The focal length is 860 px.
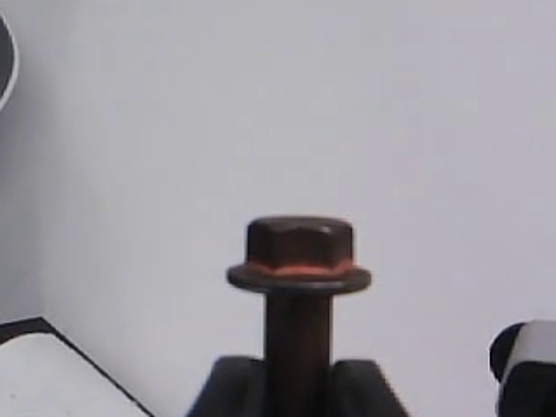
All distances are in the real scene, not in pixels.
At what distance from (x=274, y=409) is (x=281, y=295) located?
15mm

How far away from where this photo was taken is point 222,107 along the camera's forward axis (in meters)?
0.795

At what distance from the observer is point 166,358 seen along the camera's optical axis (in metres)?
0.846

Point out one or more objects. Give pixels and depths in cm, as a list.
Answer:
- copper bolt (300,316): 11.2 cm

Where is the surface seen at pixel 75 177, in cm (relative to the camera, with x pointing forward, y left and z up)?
(86.7, 20.3, 3.2)

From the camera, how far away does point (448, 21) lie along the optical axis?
702mm

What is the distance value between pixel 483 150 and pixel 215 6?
277 millimetres

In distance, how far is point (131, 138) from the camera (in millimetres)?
837

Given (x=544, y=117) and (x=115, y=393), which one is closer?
(x=544, y=117)

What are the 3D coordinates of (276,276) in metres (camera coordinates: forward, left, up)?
(0.112, 0.000, -0.009)

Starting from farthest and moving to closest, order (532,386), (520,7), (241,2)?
(241,2) > (520,7) > (532,386)

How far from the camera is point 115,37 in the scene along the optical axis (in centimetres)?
83.0

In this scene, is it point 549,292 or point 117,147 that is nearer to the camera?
point 549,292

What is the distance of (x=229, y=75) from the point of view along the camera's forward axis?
788mm

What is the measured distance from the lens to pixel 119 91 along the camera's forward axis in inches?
32.91

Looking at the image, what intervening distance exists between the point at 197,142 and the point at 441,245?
247 millimetres

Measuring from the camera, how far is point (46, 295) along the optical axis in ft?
2.929

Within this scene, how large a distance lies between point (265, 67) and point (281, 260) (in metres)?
0.674
